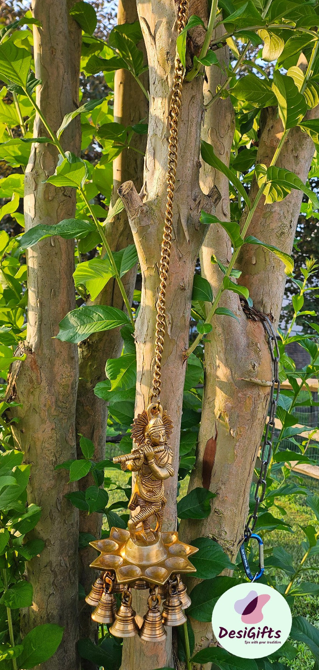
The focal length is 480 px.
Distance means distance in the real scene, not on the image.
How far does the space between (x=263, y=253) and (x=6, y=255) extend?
97 centimetres

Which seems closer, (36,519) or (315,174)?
(36,519)

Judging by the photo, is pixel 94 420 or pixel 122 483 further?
pixel 122 483

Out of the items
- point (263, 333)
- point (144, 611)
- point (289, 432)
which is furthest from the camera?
point (289, 432)

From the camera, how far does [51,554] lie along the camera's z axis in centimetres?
115

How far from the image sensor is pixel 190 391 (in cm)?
132

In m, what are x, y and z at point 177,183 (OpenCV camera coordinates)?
(0.03, -0.26, 0.82)

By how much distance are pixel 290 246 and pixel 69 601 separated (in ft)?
3.25

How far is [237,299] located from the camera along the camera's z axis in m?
1.01

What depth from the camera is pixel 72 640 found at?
1.19 m

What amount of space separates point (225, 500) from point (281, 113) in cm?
74

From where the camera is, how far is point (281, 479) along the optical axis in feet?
8.17

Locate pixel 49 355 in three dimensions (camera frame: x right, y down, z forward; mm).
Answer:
(-259, 47, 1146)

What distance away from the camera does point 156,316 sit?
840mm

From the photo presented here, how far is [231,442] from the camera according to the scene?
996 mm

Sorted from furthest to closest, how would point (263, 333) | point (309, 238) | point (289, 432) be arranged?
1. point (309, 238)
2. point (289, 432)
3. point (263, 333)

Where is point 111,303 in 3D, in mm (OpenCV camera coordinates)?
(-130, -84, 1307)

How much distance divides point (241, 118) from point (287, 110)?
1.64 feet

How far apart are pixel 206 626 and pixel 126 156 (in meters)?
1.13

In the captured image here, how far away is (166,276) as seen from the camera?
2.67 feet

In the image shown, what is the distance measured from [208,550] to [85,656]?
48cm

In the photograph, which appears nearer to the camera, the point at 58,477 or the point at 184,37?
the point at 184,37

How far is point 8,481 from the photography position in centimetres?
85
